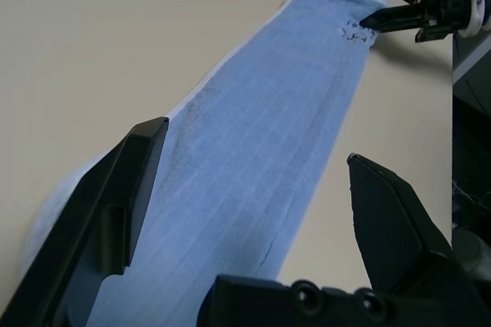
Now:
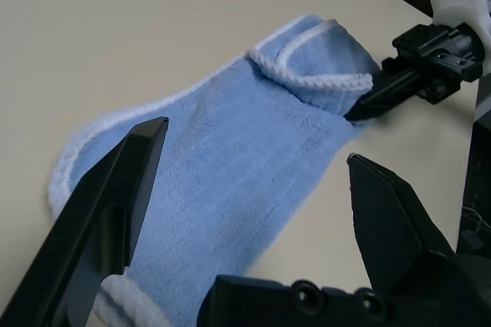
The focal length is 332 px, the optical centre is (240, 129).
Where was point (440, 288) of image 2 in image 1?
on the gripper
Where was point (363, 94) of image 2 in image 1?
moved
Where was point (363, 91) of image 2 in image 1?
moved
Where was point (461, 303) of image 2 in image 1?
on the gripper
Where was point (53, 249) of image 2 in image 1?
on the gripper
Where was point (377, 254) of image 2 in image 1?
on the gripper
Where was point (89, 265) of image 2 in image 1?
on the gripper
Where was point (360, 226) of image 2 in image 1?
on the gripper
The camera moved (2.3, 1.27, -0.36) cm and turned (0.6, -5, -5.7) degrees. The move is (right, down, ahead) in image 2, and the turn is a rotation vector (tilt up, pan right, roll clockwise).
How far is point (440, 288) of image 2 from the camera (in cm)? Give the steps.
Same point in image 1: it moves with the camera, so can't triangulate
Depth ~ 7.8 cm
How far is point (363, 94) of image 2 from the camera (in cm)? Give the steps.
Same point in image 1: it moved, so can't triangulate
Depth ~ 31.4 cm
